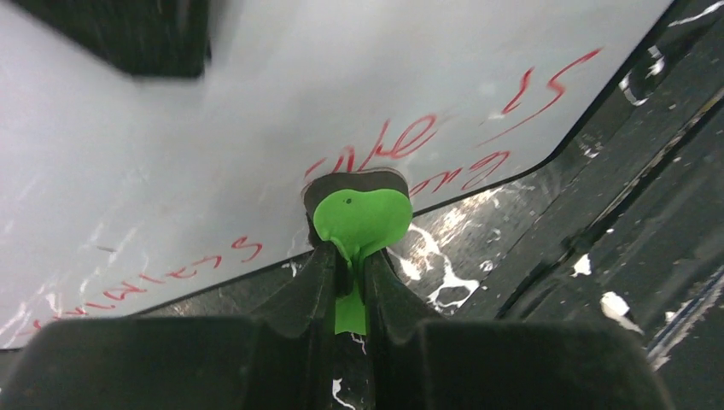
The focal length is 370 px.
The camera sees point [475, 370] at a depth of 0.031 m.
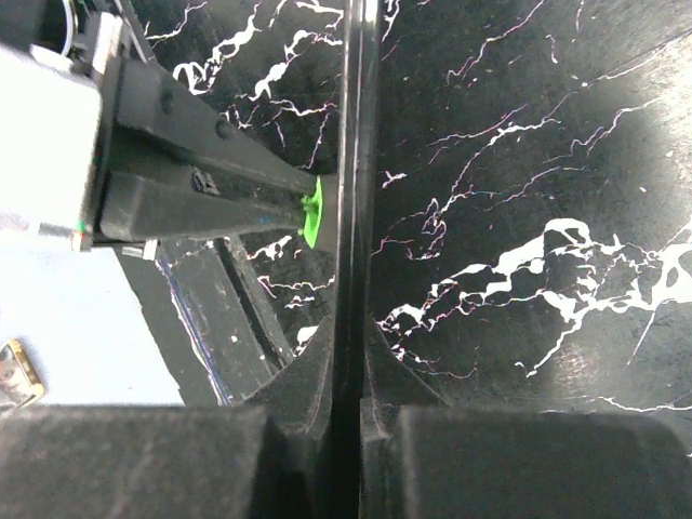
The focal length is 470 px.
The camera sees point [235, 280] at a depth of 0.364 m.
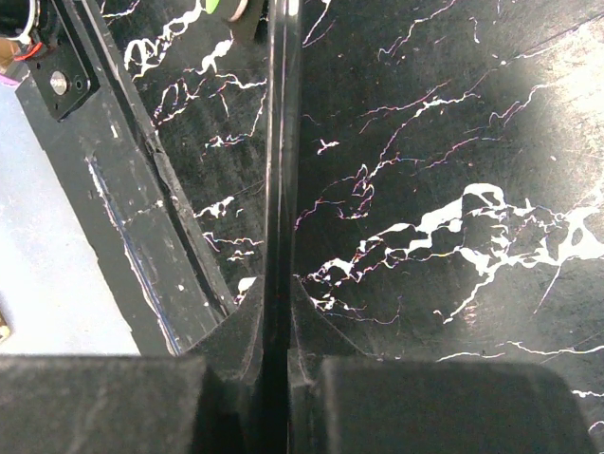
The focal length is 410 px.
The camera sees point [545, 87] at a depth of 0.207 m.
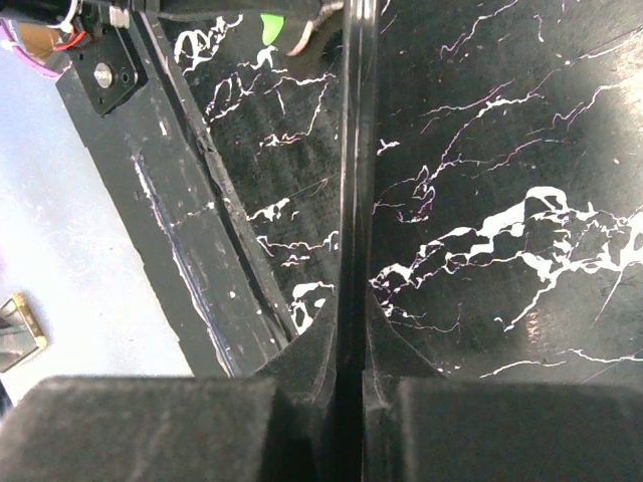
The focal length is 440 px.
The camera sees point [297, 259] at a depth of 0.330 m.
